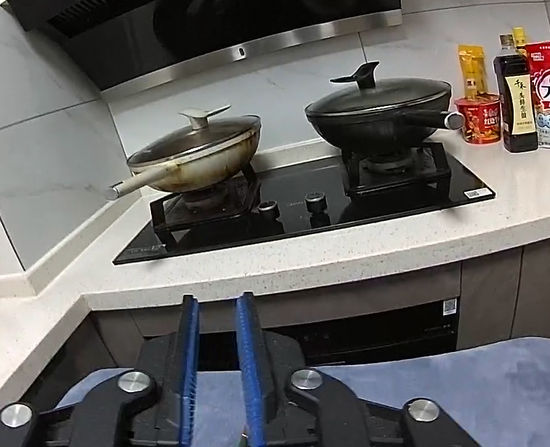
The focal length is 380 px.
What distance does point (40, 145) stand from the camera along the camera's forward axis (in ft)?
2.517

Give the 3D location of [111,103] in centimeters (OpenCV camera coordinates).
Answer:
(-50.4, -38.1, 108.3)

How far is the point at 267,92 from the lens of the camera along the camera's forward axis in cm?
104.1

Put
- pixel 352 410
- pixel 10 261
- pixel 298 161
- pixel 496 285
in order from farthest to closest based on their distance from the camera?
1. pixel 298 161
2. pixel 10 261
3. pixel 496 285
4. pixel 352 410

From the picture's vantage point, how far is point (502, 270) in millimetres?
562

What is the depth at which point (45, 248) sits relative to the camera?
0.740 meters

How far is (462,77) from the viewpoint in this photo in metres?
0.962

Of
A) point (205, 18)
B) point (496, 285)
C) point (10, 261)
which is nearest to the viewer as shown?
point (496, 285)

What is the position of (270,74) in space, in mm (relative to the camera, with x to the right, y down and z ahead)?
(-2, -415, 1019)

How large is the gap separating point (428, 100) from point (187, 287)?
53.7 centimetres

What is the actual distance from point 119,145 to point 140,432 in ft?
3.924

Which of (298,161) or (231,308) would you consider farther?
(298,161)

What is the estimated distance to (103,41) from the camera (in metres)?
0.857

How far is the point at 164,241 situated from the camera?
0.774 m

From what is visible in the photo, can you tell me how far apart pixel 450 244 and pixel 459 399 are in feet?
0.822

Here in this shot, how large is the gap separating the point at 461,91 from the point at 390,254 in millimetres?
710

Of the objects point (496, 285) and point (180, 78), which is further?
point (180, 78)

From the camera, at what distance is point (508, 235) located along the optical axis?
522 mm

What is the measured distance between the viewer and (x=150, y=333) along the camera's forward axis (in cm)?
68.5

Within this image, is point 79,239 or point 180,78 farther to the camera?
point 180,78

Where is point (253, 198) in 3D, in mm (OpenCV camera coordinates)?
(-50, -58, 882)

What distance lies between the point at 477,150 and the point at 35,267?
1052 mm

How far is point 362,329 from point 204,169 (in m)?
0.427
